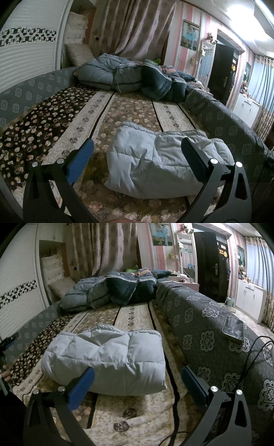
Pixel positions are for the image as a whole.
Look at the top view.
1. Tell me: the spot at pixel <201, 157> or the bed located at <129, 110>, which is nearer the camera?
spot at pixel <201, 157>
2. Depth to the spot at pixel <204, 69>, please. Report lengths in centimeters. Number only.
198.3
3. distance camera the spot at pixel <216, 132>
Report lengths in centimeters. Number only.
60.1
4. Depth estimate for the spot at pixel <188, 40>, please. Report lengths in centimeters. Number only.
172.9
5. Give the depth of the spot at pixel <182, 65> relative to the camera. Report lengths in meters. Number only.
1.998
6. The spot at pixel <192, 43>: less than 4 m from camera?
yes
